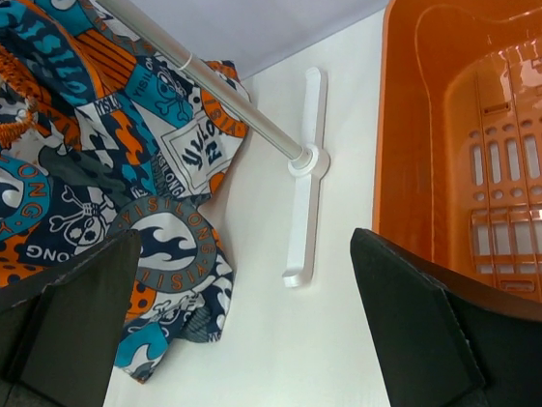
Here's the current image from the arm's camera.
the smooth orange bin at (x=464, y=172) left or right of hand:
Right.
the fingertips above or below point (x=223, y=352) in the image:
Above.
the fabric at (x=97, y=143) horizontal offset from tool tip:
Left by 19.6 cm.
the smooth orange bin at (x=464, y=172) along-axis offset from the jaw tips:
18.7 cm.
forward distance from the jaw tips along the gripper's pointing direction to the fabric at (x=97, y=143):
28.3 cm.
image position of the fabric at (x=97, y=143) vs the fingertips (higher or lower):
Higher.
